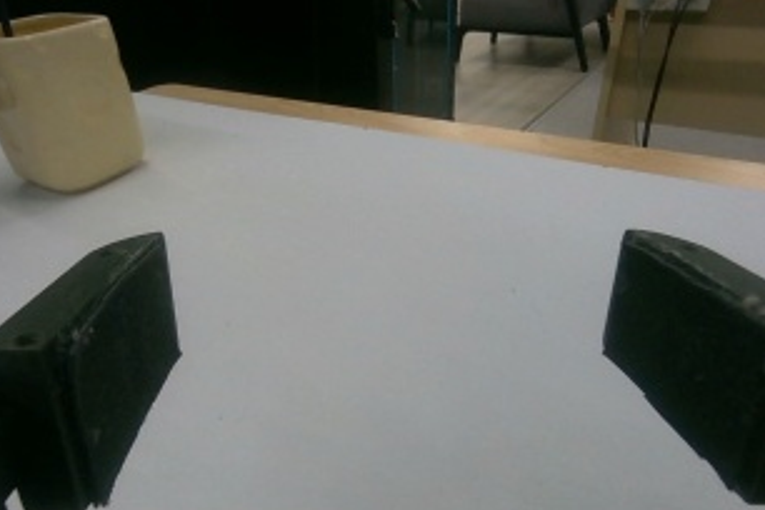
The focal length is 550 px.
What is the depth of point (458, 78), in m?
3.180
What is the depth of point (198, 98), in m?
0.664
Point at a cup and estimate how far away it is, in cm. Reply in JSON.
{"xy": [48, 78], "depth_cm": 35.8}
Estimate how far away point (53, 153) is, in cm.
38.3
